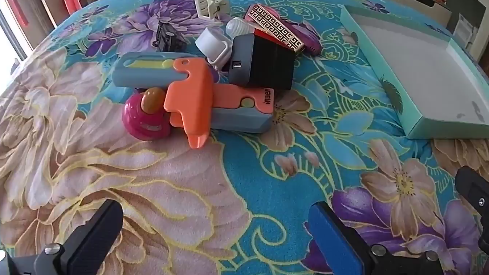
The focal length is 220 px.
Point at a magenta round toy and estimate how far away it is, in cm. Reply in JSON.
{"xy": [146, 120], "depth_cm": 15.4}
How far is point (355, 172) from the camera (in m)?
0.139
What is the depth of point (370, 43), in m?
0.190
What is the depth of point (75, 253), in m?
0.062
